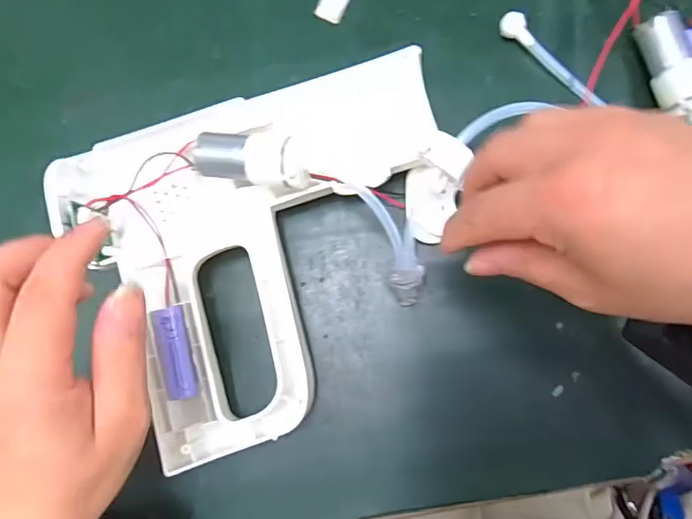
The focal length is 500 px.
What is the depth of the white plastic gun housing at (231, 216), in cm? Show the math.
Endpoints: (52, 232), (429, 105)
Real span ~ 21.9 cm
Span in pixels = sqrt((429 - 52)**2 + (232 - 105)**2) = 398 px
Distance = focal length * real span / span in pixels = 500 * 21.9 / 398 = 27.5 cm
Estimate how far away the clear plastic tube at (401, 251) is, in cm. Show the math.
Endpoints: (363, 186), (412, 305)
Real span ~ 7.1 cm
Span in pixels = sqrt((412 - 363)**2 + (305 - 186)**2) = 129 px
Distance = focal length * real span / span in pixels = 500 * 7.1 / 129 = 27.5 cm
